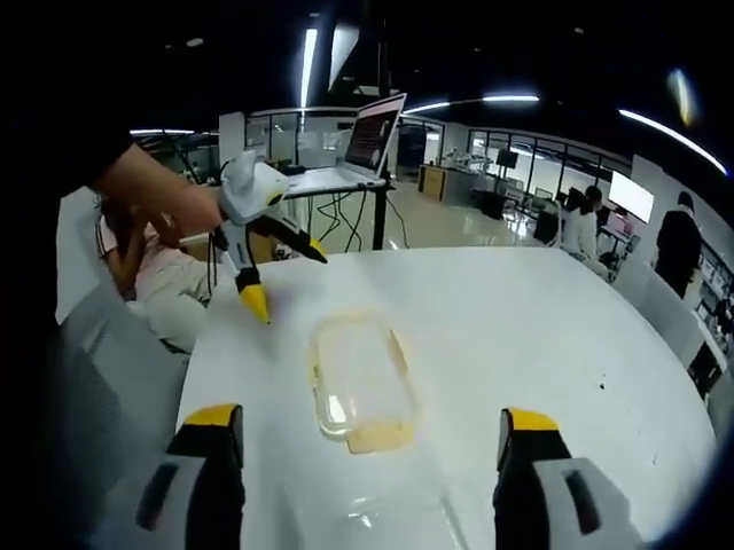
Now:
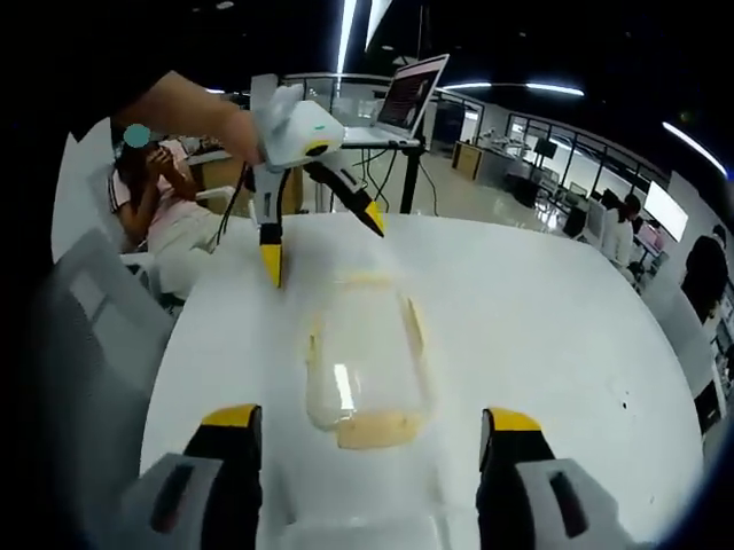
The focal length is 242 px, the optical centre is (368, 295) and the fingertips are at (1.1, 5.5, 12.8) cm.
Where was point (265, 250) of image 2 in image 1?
[250, 291]
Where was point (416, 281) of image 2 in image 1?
[395, 310]
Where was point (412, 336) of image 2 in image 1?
[396, 357]
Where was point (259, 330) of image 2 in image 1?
[264, 366]
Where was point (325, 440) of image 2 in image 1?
[337, 448]
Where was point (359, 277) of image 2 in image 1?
[342, 313]
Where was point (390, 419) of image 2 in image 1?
[388, 426]
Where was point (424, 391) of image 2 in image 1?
[414, 402]
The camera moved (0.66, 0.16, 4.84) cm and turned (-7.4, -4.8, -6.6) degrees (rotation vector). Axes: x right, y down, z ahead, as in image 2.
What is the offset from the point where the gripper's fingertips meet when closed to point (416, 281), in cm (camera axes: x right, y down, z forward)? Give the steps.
Same point in image 1: (395, 310)
Lens distortion: small
Without the rotation = (395, 310) rotated by (7.4, 4.8, 6.6) degrees = (416, 283)
Shift in y = 283 − 281 = 2 px, too small to triangulate
Estimated depth ≈ 32.4 cm
Right of the camera ≈ 6.6 cm
Down from the camera ≈ -1.9 cm
From the fingertips = (right, down, depth) − fingertips = (6.6, -1.9, 32.4) − (1.1, 5.5, 12.8) = (5.5, -7.4, 19.6) cm
Is that point where the fingertips would close? no
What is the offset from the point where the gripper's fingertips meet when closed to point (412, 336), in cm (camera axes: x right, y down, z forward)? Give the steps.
Same point in image 1: (396, 357)
Lens distortion: small
Without the rotation = (396, 357) rotated by (7.4, 4.8, 6.6) degrees = (410, 329)
Shift in y = 329 − 336 = -7 px, too small to triangulate
Estimated depth ≈ 25.3 cm
Right of the camera ≈ 4.7 cm
Down from the camera ≈ 4.4 cm
From the fingertips = (right, down, depth) − fingertips = (4.7, 4.4, 25.3) − (1.1, 5.5, 12.8) = (3.6, -1.1, 12.5) cm
Is that point where the fingertips would close? no
